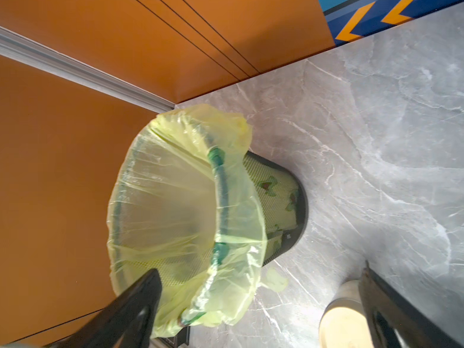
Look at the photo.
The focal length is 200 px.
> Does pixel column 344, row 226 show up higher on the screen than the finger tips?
yes
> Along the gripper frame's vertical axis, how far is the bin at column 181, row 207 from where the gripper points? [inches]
down 5.4 inches
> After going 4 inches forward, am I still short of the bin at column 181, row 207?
yes
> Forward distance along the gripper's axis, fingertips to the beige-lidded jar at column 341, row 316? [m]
0.086 metres
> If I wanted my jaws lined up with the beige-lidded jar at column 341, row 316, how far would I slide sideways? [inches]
right 4.0 inches
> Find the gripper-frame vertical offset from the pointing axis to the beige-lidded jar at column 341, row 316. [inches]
down 7.3 inches
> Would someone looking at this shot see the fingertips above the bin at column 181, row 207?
no
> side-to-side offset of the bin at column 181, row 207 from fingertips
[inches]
left 5.7 inches
